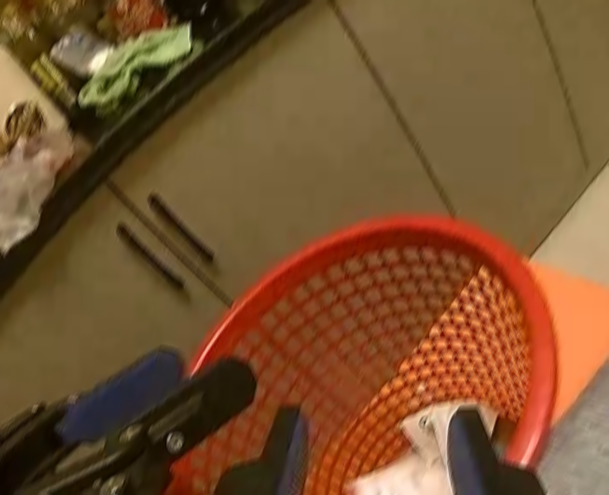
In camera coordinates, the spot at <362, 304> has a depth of 0.325 m.
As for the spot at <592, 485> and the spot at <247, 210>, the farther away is the spot at <247, 210>.
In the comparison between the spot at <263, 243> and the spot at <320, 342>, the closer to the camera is the spot at <320, 342>.
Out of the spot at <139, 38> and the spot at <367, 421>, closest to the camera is the spot at <367, 421>.
